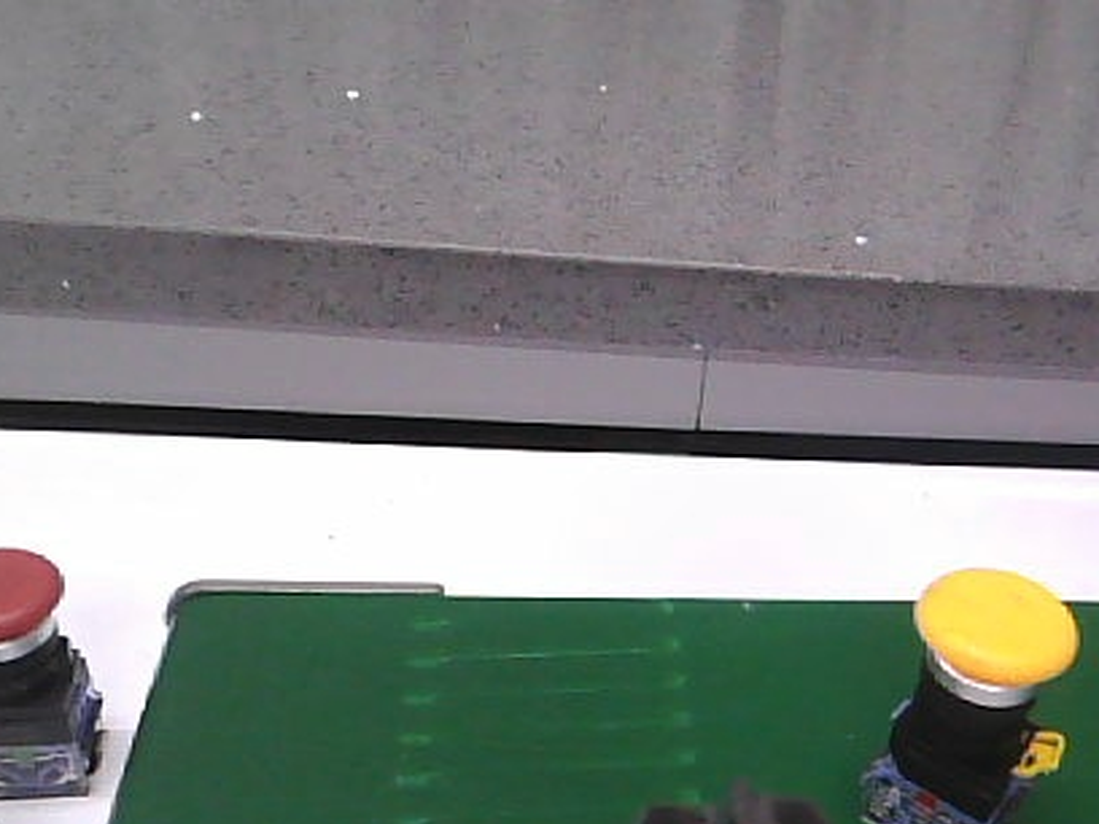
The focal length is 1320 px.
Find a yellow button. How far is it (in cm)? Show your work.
Location: (995, 626)
Edge pixels: (917, 627), (1076, 627)
Span in the image = 1076 − 917 = 159 px
Physical span ≈ 3.7 cm
Distance = focal length × physical span ÷ span in the image = 1320 × 3.7 ÷ 159 = 30.7 cm
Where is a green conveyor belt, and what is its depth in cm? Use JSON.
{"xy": [389, 793], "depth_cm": 34.3}
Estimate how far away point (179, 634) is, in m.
0.380
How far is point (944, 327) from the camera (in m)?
0.562
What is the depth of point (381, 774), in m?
0.348
